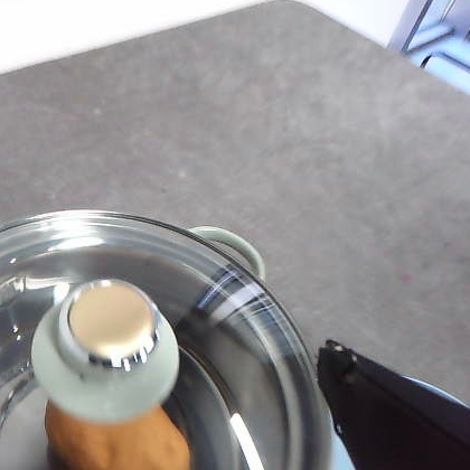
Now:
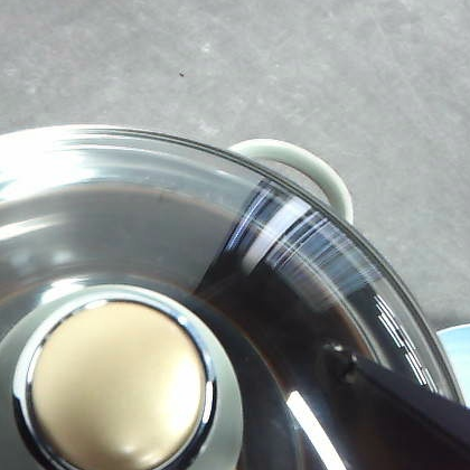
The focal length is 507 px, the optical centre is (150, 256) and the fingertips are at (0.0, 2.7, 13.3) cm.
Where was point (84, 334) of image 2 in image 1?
[96, 298]
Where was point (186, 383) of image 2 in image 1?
[144, 320]
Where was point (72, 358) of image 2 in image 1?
[89, 307]
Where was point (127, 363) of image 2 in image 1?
[116, 311]
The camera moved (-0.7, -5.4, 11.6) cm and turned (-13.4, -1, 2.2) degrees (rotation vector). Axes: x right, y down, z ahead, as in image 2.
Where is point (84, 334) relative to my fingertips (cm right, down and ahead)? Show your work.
Same point in image 1: (96, 298)
Lens distortion: small
Without the rotation = (96, 298) rotated by (13.4, 1, -2.2) degrees = (104, 181)
Disparity in y = 181 − 334 = -153 px
Pixels from centre = 181 − 256 = -75 px
Depth = (focal length × move down − pixels from centre × move ahead) ÷ disparity = (507 × (-5.4) − (-75) × 11.6) ÷ (-153) = (-2737.8 − (-870)) ÷ (-153) = -1867.8 ÷ (-153) = 12.2 cm
Right of the camera = (x − centre x) × depth ÷ focal length = (84 − 150) × 12.2 ÷ 507 = -1.6 cm
Down from the camera = (y − centre y) × depth ÷ focal length = (334 − 256) × 12.2 ÷ 507 = 1.9 cm
Offset = (right, down, depth) − fingertips = (-1.6, 1.9, 12.2) − (0.0, 2.7, 13.3) = (-1.6, -0.8, -1.1) cm
If I closed now, would that point be between the fingertips? maybe
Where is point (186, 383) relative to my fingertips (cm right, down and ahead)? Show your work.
Same point in image 1: (144, 320)
Lens distortion: small
Without the rotation = (144, 320) rotated by (13.4, 1, -2.2) degrees = (153, 201)
Disparity in y = 201 − 383 = -182 px
Pixels from centre = 201 − 256 = -55 px
Depth = (focal length × move down − pixels from centre × move ahead) ÷ disparity = (507 × (-5.4) − (-55) × 11.6) ÷ (-182) = (-2737.8 − (-638)) ÷ (-182) = -2099.8 ÷ (-182) = 11.5 cm
Right of the camera = (x − centre x) × depth ÷ focal length = (186 − 150) × 11.5 ÷ 507 = 0.8 cm
Down from the camera = (y − centre y) × depth ÷ focal length = (383 − 256) × 11.5 ÷ 507 = 2.9 cm
Offset = (right, down, depth) − fingertips = (0.8, 2.9, 11.5) − (0.0, 2.7, 13.3) = (0.8, 0.2, -1.8) cm
If I closed now, would that point be between the fingertips? yes
